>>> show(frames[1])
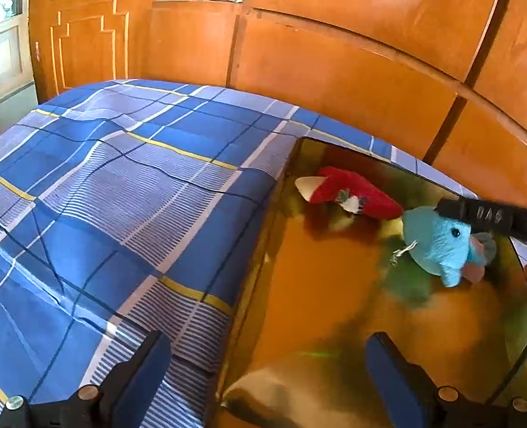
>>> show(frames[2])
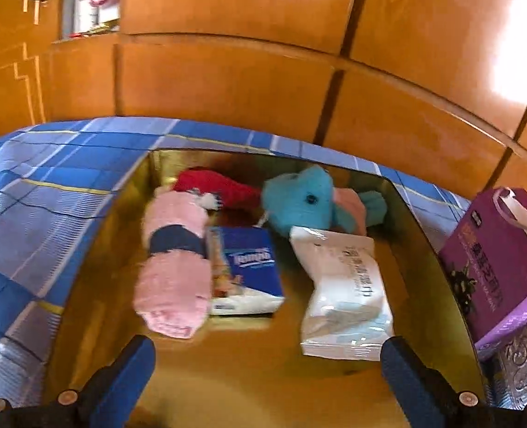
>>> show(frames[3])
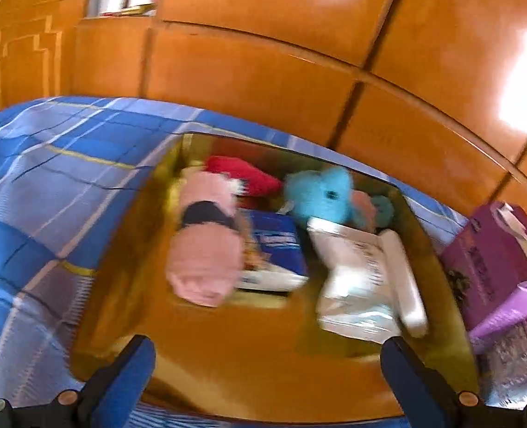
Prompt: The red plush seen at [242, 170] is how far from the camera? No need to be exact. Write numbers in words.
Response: Thirty centimetres

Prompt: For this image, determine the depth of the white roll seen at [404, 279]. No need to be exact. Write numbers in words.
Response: Twenty-two centimetres

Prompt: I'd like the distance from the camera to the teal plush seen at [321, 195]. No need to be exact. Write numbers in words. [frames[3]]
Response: Twenty-seven centimetres

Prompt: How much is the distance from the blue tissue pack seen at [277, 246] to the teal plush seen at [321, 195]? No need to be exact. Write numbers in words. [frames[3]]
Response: Eight centimetres

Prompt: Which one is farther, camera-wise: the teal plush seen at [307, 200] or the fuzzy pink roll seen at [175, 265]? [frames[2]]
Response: The teal plush

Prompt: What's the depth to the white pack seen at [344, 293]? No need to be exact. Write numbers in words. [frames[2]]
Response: Twenty centimetres

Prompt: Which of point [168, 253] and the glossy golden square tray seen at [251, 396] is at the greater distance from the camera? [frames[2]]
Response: Point [168, 253]

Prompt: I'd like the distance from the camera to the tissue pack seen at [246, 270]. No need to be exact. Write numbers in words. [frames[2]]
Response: Twenty centimetres

